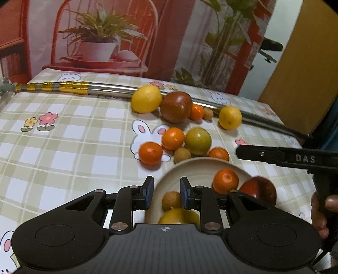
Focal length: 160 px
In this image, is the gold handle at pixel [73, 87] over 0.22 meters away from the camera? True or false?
true
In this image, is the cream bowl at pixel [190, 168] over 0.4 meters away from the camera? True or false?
false
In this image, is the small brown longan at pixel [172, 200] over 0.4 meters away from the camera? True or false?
false
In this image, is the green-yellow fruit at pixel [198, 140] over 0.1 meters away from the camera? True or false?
true
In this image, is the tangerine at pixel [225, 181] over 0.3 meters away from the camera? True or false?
false
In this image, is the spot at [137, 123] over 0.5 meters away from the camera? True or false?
false
